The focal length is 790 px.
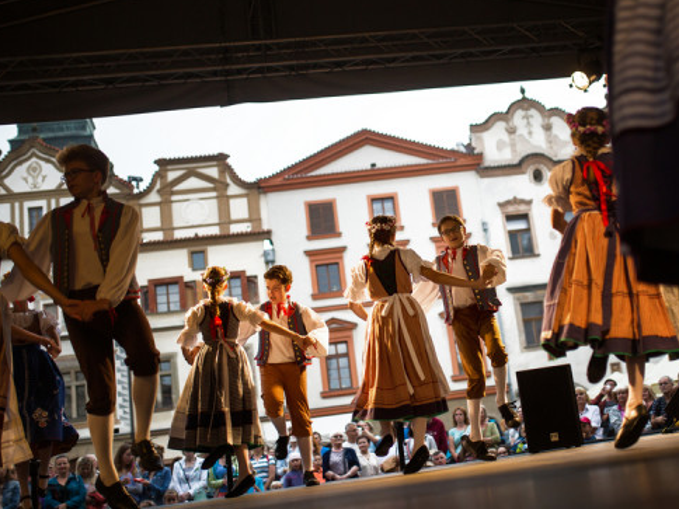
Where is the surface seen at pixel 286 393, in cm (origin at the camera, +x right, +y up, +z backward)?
(-39, -103, -586)

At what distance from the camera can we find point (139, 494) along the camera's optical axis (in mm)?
8314

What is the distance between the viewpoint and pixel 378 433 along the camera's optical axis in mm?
20074

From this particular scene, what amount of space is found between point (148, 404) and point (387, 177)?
19.6 metres

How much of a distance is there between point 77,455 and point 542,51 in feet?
52.7

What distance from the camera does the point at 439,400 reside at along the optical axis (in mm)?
4614

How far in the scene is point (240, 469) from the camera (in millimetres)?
5138

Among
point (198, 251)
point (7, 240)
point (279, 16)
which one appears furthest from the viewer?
point (198, 251)

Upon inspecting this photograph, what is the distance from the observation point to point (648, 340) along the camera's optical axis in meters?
3.53

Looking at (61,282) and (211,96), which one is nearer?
(61,282)

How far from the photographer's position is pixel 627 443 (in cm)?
337

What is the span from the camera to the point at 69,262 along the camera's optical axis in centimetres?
362

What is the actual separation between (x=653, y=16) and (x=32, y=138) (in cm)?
2386

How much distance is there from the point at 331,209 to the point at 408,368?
18.2 meters

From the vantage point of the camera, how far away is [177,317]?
70.9 ft

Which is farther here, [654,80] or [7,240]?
[7,240]

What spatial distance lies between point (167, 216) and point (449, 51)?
52.1 ft

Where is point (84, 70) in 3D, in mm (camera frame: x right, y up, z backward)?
(-2505, 1810, -7878)

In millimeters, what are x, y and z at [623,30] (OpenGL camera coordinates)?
(559, 442, -1537)

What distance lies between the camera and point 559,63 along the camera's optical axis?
824cm

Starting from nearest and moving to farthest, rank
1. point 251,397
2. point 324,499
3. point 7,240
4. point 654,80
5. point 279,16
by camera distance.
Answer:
point 654,80, point 324,499, point 7,240, point 251,397, point 279,16

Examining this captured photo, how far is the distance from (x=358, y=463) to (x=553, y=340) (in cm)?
506

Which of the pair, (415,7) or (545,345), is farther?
(415,7)
